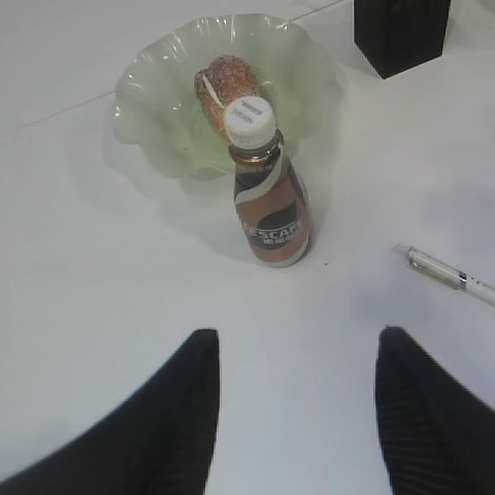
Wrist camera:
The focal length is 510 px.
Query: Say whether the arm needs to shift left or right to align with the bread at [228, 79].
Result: Left.
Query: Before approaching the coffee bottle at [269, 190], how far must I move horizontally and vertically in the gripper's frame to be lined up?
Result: Left 17 millimeters, then down 28 millimeters.
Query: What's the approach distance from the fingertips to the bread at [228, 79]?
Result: 398 millimeters.
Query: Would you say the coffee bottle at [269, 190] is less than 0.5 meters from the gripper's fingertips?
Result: Yes.
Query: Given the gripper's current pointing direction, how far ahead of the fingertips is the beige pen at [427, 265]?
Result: 280 millimeters.
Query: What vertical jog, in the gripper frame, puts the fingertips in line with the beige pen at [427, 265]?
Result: Down 103 millimeters.
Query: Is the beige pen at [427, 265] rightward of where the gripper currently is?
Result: Yes.
